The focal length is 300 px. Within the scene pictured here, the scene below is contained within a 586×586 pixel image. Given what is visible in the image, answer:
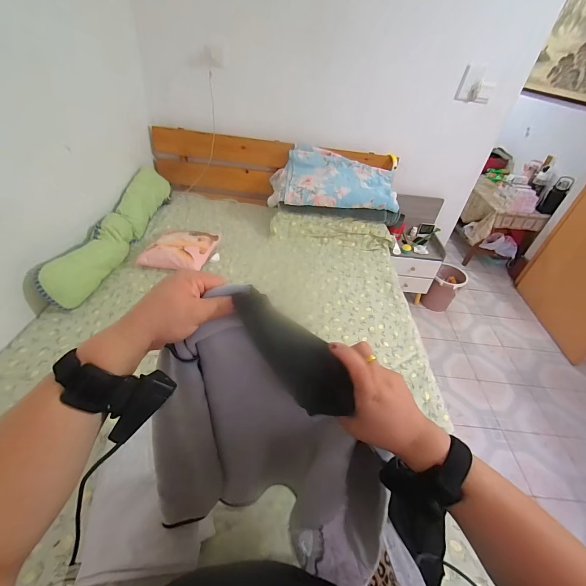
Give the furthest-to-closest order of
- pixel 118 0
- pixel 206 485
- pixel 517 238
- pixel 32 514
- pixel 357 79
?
pixel 517 238 > pixel 357 79 > pixel 118 0 > pixel 206 485 > pixel 32 514

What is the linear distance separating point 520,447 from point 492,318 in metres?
0.917

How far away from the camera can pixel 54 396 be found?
257 millimetres

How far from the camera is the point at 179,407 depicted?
1.326 feet

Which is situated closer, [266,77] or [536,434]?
[536,434]

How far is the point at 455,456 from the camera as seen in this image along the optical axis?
0.322 m

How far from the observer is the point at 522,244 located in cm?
232.1

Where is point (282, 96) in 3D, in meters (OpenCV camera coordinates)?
(-0.058, -1.135, 1.749)

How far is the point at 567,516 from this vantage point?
3.777 ft

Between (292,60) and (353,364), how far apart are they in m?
1.875

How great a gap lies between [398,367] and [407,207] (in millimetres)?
1270

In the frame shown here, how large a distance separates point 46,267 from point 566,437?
7.638 ft

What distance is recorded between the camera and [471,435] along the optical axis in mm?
1449

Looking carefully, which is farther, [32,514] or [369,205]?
[369,205]

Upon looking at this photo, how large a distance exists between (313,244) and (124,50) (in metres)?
1.329

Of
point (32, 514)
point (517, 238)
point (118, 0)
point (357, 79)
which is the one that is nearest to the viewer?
point (32, 514)

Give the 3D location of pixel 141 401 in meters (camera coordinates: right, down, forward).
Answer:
(-0.151, 0.108, 0.303)

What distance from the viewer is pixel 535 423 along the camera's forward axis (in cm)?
150.3

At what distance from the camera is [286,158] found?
1777 millimetres

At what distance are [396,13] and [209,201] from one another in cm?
136.4

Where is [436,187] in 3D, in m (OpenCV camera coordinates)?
(0.891, -0.658, 1.883)

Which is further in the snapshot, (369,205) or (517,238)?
(517,238)

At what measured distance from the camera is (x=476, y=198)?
2.425 metres
